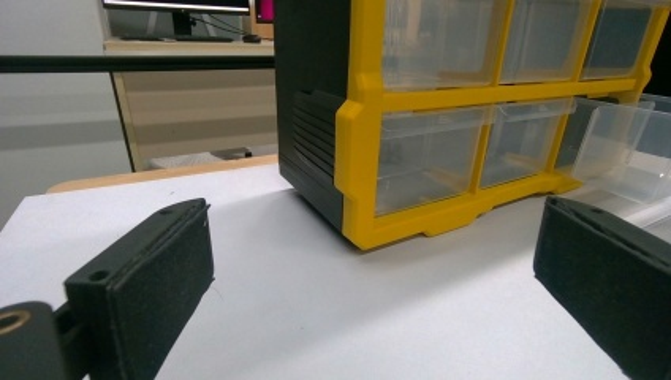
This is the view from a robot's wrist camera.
Prompt: Is pixel (x=147, y=22) more in the foreground than pixel (x=598, y=70)? Return JSON.
Response: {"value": false}

Prompt: Camera distance of pixel (x=233, y=127) (cm)? Return JSON.
Response: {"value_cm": 158.1}

Prompt: Which is closer to the camera if you compare pixel (x=538, y=209) and pixel (x=51, y=32)? Return JSON.
Response: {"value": "pixel (x=538, y=209)"}

Prompt: Report the depth value at pixel (x=83, y=345). Measure in cm. Return JSON.
Response: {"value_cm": 5.6}

Prompt: How far apart are pixel (x=51, y=32) and pixel (x=538, y=209) in real space, point to point (cm)? Return JSON.
Response: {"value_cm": 150.3}

Prompt: distance camera pixel (x=284, y=201)
Measure in cm. Return JSON.
Response: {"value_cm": 34.2}

